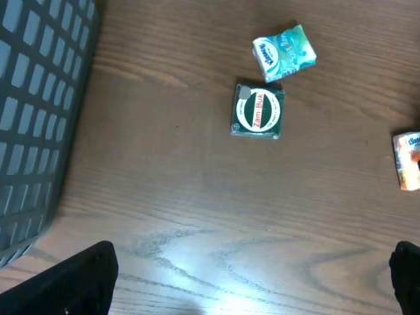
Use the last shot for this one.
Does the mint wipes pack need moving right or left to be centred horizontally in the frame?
Left
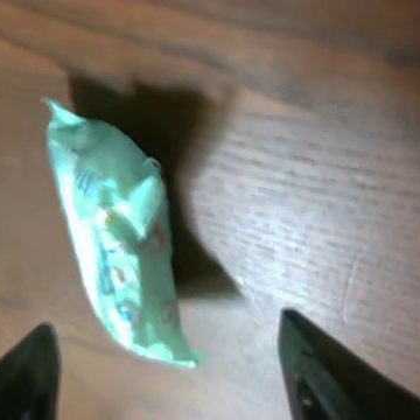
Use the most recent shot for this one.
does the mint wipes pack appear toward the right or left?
Left
